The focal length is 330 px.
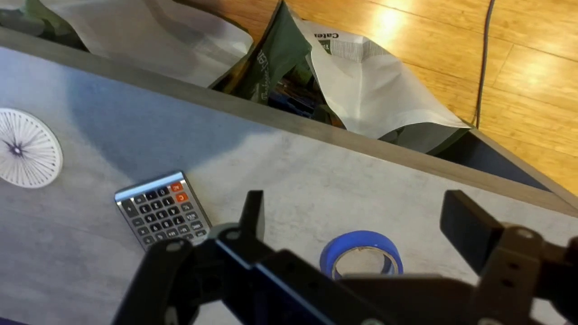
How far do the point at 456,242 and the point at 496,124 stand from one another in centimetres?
118.4

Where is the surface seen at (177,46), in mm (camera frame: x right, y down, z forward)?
(-296, -308, 870)

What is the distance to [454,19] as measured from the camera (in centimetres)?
103.0

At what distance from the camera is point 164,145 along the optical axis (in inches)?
15.61

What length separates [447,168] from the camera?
40.5 cm

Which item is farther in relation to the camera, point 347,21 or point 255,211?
point 347,21

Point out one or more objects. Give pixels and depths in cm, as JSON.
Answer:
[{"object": "blue tape", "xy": [361, 238], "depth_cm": 39.9}]

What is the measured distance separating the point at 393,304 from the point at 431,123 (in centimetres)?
72.4

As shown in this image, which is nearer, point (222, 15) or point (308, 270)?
point (308, 270)

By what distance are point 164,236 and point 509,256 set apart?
1.323 feet

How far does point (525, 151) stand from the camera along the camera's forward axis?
115.7cm

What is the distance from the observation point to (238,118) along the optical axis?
375 millimetres

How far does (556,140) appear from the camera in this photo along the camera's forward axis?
112.9 cm

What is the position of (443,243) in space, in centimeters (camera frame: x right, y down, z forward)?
(18.8, 9.7, 40.8)

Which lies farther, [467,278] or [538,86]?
[538,86]

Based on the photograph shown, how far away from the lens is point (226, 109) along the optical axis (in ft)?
1.256

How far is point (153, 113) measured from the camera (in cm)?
38.4

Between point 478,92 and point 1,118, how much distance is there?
121.3 centimetres
